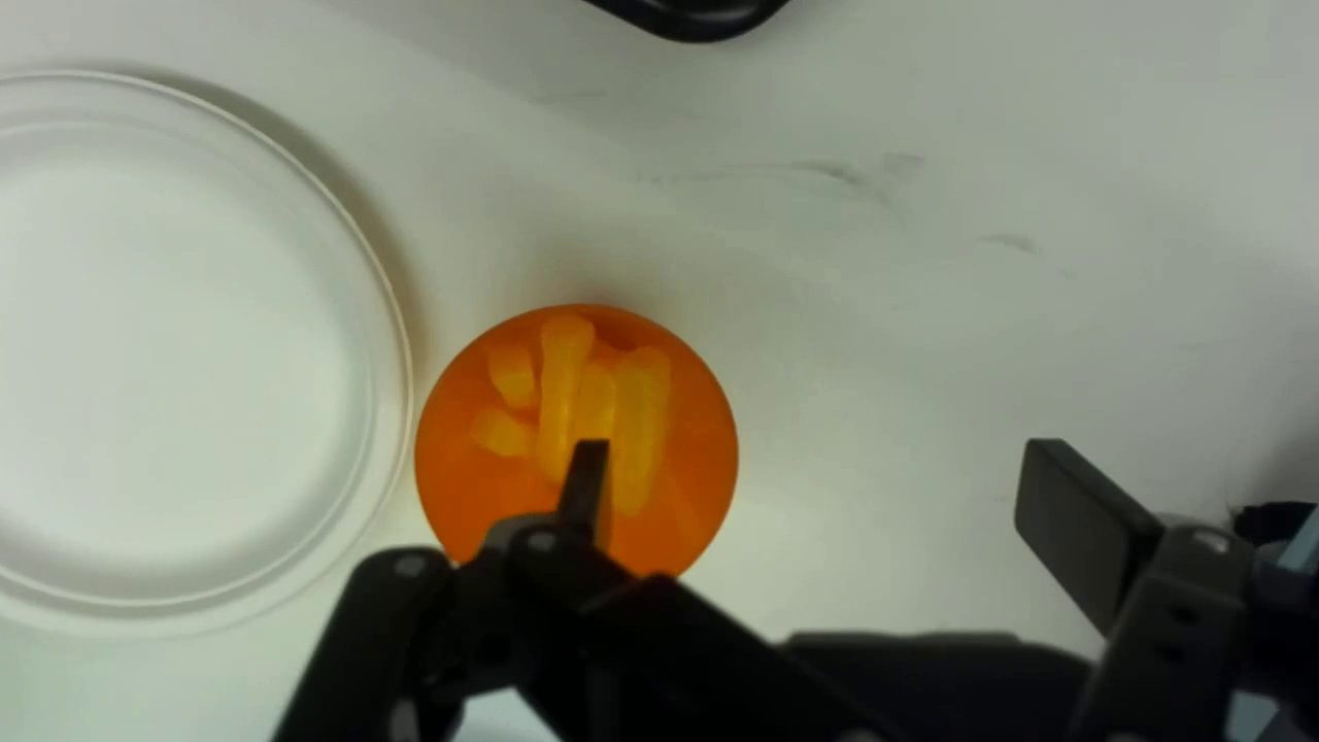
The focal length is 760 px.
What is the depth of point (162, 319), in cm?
24.2
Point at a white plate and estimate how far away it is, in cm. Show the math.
Location: (156, 340)
Opposite edges: (206, 102), (206, 631)
Span in pixels = 631 - 102 = 529 px
Real span ≈ 17.1 cm
Depth = focal length × real span / span in pixels = 760 × 17.1 / 529 = 24.6 cm
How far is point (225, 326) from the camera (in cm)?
24.4
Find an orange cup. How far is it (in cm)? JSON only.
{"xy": [701, 443], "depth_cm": 20.5}
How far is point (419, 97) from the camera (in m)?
0.236
